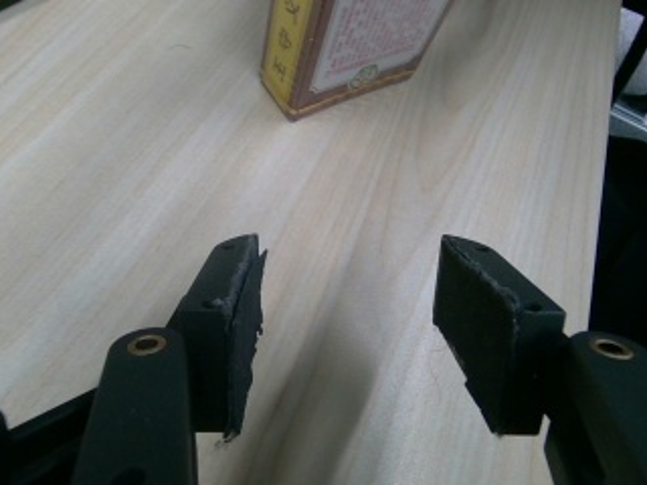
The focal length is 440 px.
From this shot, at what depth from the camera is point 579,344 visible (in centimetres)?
6.5

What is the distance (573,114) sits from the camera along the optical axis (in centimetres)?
19.5

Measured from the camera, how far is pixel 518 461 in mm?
124

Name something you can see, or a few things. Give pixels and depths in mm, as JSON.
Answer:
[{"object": "box", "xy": [348, 51], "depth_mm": 142}]

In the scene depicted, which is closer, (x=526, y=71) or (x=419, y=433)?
(x=419, y=433)

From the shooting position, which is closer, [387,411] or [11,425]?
[11,425]

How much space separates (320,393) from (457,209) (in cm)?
8.2

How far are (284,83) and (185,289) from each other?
0.248 ft

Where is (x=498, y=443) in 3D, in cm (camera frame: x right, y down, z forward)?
(5.0, 5.7, 12.5)

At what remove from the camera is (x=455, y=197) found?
0.525ft

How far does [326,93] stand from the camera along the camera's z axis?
15.6 centimetres

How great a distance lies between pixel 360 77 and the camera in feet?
0.52

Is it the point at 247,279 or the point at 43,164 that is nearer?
the point at 247,279

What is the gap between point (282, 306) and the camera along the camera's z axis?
0.13 metres

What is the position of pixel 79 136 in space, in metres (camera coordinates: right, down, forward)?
(-0.078, -0.034, 0.137)

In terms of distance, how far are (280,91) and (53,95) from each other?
75mm

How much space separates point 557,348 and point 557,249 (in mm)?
103

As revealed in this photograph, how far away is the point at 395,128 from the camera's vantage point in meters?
0.17
